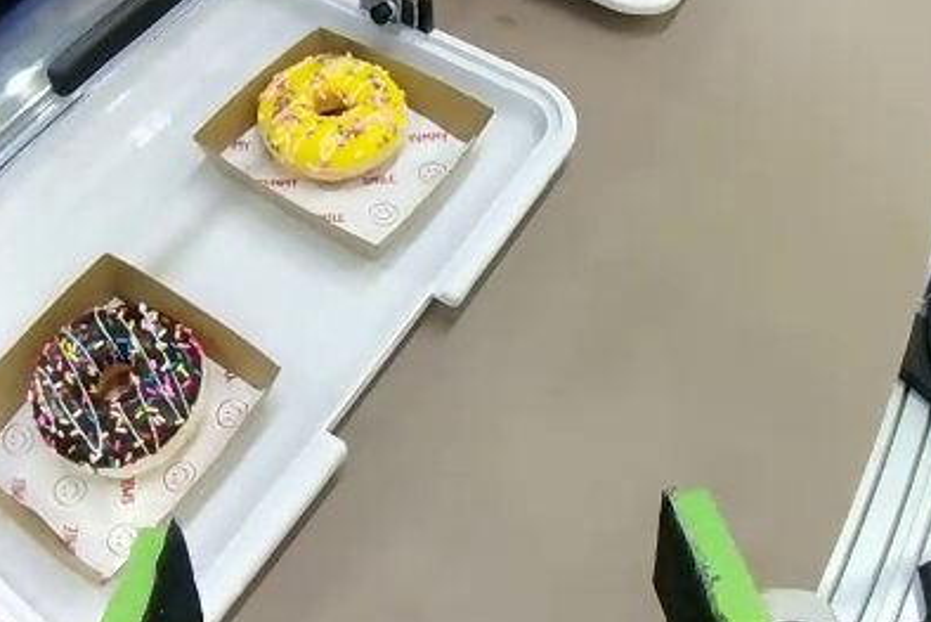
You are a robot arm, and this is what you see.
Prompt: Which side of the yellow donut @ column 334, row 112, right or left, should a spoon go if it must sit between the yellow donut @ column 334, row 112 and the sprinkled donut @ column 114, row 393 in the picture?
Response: Left

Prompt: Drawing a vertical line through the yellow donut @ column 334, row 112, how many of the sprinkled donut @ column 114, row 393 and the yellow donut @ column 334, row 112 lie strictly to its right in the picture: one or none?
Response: None

